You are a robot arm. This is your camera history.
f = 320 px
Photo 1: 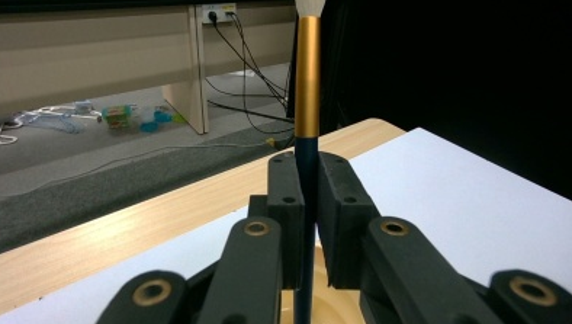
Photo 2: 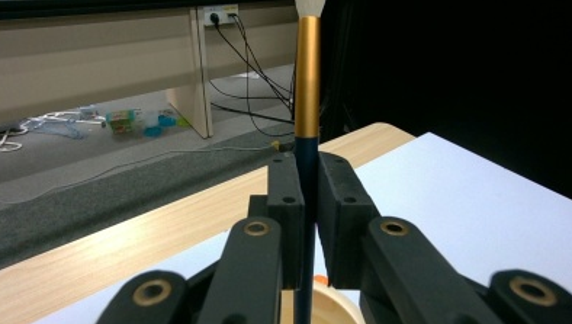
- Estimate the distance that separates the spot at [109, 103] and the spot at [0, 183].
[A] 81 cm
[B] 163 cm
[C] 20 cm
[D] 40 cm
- A
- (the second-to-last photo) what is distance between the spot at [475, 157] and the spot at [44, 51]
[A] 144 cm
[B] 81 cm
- A
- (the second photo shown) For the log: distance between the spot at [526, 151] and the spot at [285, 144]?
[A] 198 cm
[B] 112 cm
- B
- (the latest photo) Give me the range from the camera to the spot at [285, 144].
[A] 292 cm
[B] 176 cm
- B
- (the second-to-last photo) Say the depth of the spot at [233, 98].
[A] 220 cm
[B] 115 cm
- A
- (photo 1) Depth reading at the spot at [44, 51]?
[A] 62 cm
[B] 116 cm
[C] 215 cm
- B
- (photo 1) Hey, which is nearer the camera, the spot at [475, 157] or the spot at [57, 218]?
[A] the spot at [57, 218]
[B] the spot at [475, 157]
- B
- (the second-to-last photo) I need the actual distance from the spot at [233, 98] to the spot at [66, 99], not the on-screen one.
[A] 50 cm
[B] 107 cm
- B
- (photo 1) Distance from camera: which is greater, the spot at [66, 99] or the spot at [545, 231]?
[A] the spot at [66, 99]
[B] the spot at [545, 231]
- A
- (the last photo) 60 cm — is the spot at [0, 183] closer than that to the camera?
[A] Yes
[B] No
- B
